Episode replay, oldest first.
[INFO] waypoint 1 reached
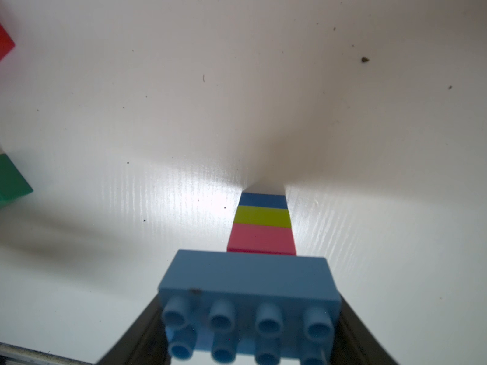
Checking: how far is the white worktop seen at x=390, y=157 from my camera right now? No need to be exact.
It's about 13 cm away.
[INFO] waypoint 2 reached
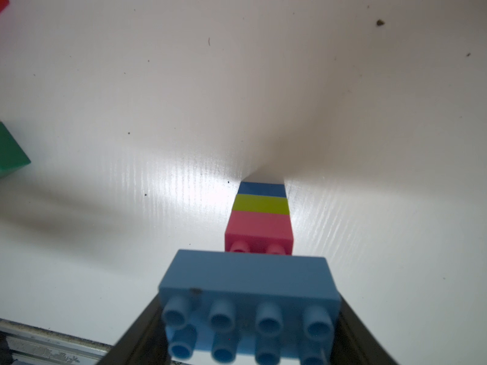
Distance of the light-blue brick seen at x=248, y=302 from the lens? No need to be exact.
Around 7 cm.
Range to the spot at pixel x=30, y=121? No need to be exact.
It's roughly 14 cm from the lens.
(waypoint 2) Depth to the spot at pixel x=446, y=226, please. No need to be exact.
Close to 15 cm.
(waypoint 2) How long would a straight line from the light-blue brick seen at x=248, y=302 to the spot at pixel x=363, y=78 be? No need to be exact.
About 13 cm.
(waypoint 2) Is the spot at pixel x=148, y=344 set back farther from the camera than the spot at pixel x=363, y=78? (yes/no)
No.
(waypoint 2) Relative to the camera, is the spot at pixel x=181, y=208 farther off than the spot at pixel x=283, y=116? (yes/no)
Yes.
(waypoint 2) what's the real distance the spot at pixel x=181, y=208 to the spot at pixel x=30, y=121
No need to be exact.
It's about 12 cm.
